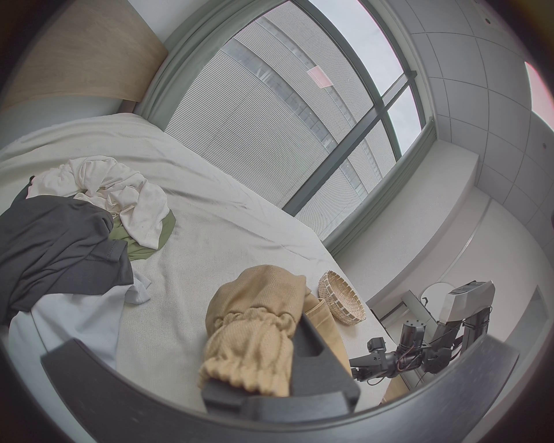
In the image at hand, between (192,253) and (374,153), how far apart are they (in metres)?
1.963

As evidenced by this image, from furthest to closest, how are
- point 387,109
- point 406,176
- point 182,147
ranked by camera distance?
point 406,176, point 387,109, point 182,147

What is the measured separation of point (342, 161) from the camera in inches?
53.60

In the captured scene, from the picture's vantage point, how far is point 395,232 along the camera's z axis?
63.28 inches

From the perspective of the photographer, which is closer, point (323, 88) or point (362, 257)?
point (323, 88)

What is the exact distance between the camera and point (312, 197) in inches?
60.08

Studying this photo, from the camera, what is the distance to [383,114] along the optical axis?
3.863ft

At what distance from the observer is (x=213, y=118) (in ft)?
3.045

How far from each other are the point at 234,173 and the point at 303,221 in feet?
2.878

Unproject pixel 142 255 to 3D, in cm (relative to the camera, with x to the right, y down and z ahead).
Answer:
(-25.7, 6.5, 22.3)

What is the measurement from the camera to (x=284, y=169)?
53.68 inches

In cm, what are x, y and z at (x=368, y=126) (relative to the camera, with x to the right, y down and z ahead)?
(93.4, -97.2, 121.0)

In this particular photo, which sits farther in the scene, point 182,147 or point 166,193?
point 182,147

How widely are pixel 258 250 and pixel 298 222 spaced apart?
1008 mm

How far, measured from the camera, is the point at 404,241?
1.478 metres

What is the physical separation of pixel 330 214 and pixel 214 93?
166.0cm

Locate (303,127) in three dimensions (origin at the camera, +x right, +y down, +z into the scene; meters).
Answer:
(0.240, -0.845, 1.196)

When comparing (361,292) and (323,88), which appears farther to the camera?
(361,292)

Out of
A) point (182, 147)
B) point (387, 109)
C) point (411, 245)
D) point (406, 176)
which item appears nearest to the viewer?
point (182, 147)

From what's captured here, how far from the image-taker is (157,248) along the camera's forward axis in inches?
10.21

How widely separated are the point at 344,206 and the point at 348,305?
4.430 feet

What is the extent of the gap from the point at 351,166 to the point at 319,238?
3.116 feet

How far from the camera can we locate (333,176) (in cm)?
146.0
